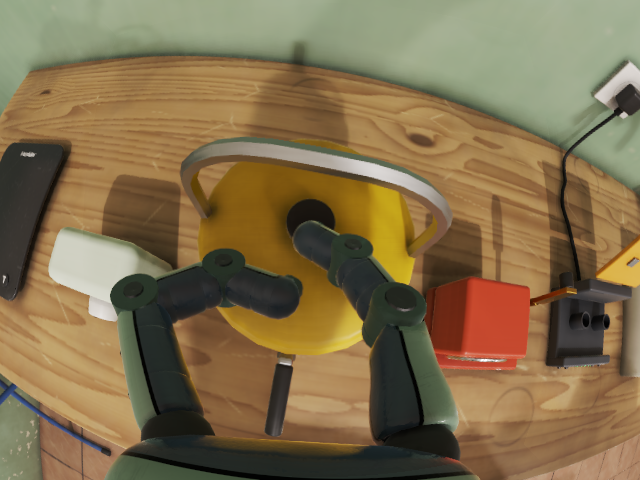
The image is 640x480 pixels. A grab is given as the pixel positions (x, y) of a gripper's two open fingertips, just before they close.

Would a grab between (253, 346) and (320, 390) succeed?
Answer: Yes

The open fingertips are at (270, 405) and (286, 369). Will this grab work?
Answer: No

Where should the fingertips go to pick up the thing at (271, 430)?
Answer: [[257, 383], [304, 392]]

